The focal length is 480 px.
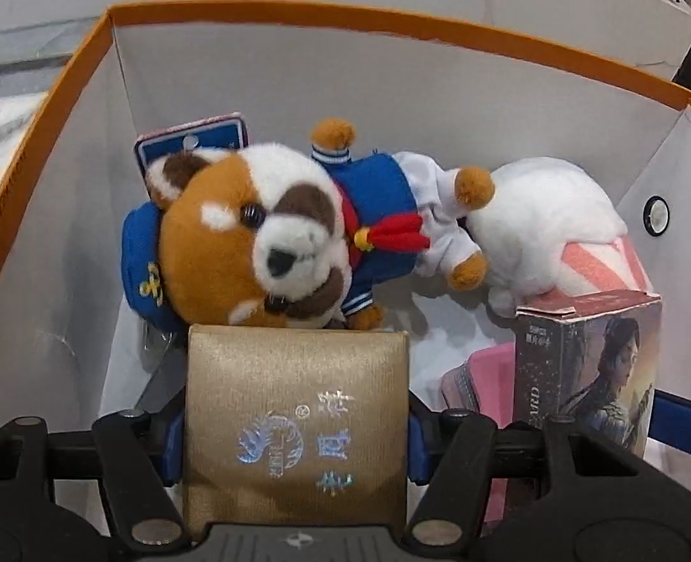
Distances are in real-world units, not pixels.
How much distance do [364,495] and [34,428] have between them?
0.246 feet

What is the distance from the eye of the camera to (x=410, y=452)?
0.109m

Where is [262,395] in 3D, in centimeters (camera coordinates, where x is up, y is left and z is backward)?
(-2.7, 1.9, -10.9)

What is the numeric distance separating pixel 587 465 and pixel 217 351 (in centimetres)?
8.8

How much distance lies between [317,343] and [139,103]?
15.4cm

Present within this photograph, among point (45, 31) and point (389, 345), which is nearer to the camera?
point (389, 345)

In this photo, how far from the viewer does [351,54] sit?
0.188 meters

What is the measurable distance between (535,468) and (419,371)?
0.120m

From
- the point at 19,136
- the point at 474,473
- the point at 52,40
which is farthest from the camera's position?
the point at 52,40

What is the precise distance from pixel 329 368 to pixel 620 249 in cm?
14.5

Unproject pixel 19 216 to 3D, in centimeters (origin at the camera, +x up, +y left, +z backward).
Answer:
(1.9, 9.5, -11.6)

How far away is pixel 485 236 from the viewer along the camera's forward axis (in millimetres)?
203

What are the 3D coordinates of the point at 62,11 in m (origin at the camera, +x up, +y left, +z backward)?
(0.753, 0.764, -0.992)

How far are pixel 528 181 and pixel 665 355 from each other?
0.401 ft

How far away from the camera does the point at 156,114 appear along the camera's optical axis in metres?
0.201

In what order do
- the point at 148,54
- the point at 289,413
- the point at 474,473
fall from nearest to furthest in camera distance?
the point at 474,473 < the point at 289,413 < the point at 148,54

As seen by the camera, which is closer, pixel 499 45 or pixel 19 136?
pixel 499 45

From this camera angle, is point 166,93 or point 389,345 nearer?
point 389,345

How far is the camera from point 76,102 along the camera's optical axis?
0.146 metres

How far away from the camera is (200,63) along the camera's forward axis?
0.610 feet

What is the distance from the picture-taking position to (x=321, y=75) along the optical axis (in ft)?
0.633

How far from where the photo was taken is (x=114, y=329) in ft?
0.640

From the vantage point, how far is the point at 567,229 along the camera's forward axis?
0.603ft
